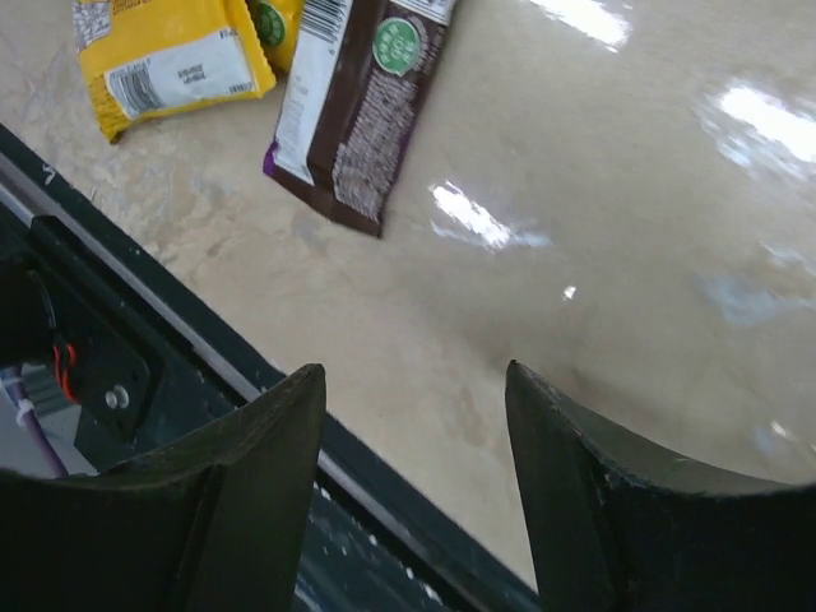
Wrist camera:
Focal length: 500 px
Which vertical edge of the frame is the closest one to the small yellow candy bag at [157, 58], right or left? Left.
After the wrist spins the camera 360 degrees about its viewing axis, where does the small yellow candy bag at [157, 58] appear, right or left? Left.
